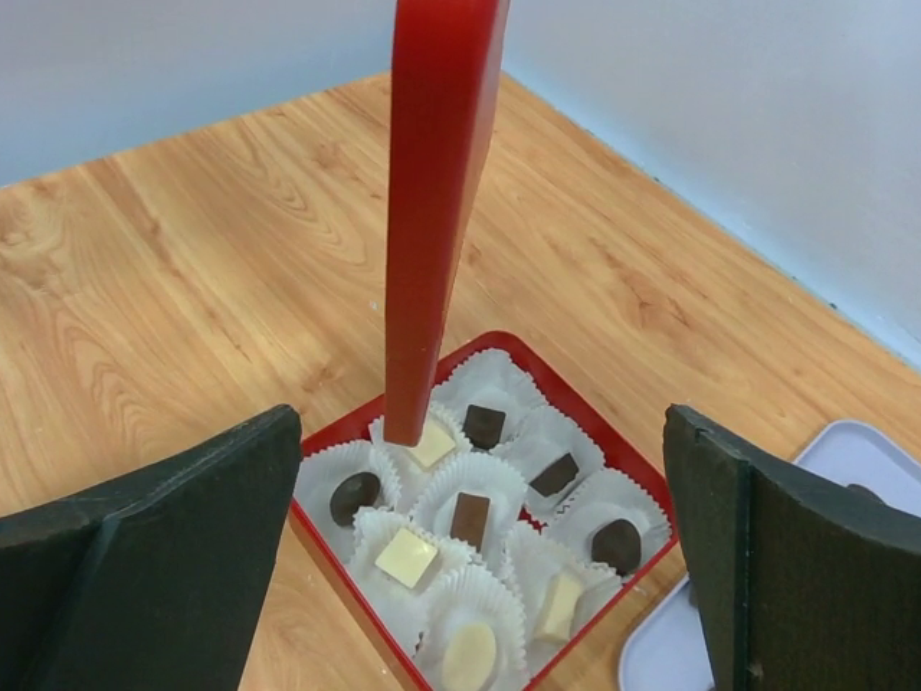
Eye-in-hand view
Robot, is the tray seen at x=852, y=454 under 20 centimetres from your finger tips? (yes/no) No
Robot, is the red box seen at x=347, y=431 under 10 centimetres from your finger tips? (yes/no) No
